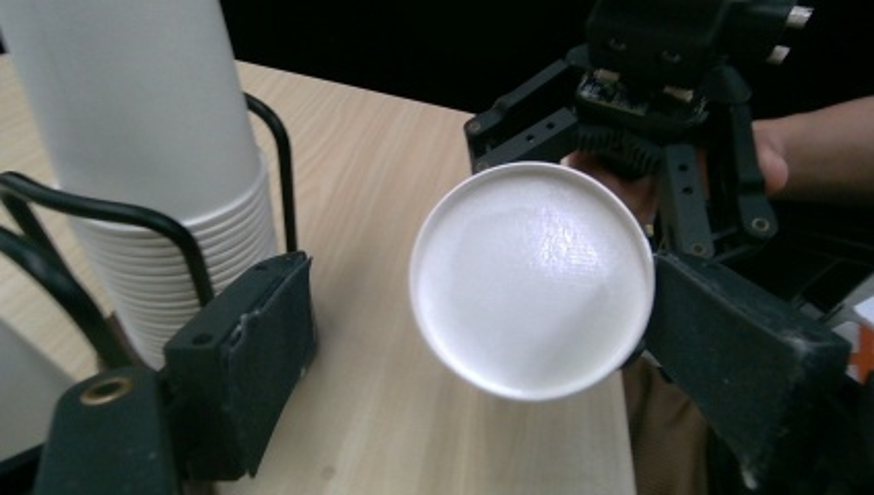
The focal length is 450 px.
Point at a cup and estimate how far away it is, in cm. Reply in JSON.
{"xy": [532, 275], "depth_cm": 10.1}
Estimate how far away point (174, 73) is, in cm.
13.4
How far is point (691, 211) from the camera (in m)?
0.154
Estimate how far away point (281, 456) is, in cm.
21.1
